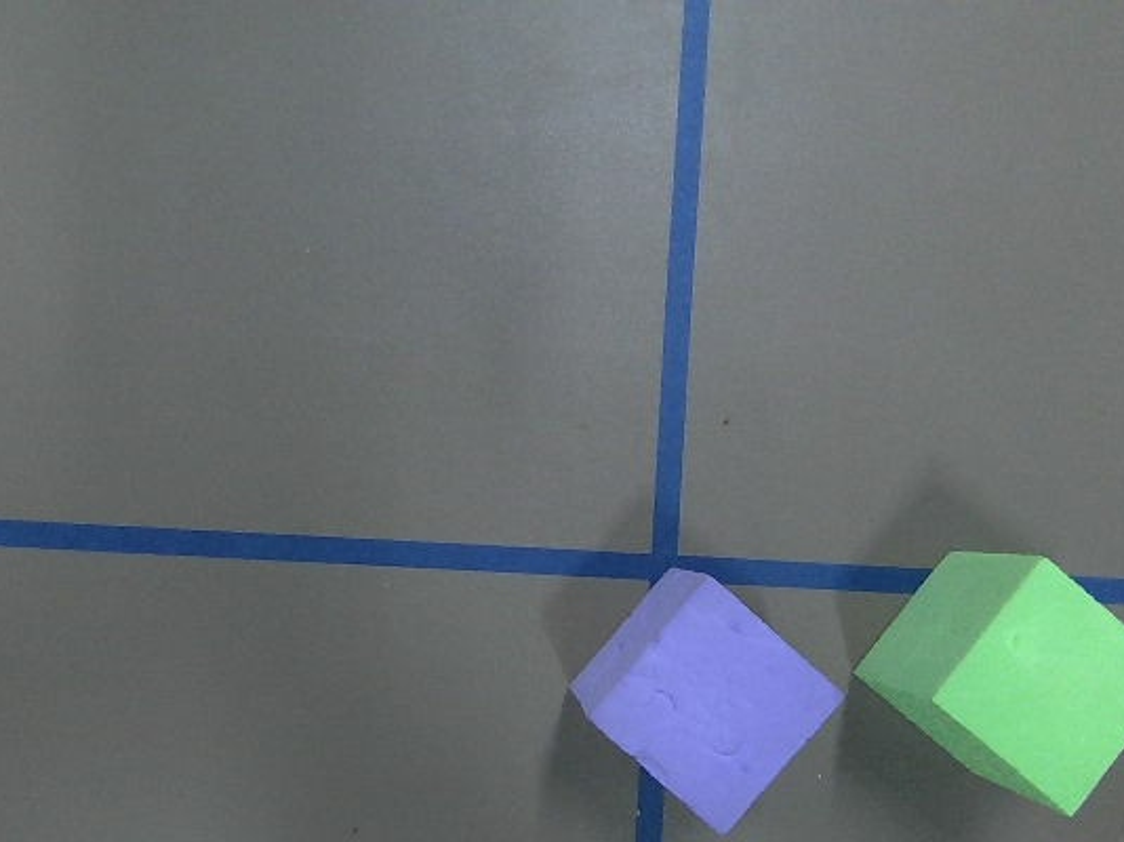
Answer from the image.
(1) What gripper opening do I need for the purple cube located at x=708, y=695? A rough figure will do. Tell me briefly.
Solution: Best guess: 73 millimeters.
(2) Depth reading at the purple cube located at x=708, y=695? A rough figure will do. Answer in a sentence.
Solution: Its depth is about 309 millimeters.
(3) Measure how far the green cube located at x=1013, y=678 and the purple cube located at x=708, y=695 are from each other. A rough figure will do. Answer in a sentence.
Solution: My estimate is 99 millimeters.
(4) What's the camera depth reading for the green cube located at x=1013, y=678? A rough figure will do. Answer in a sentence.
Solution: I'd say 311 millimeters.
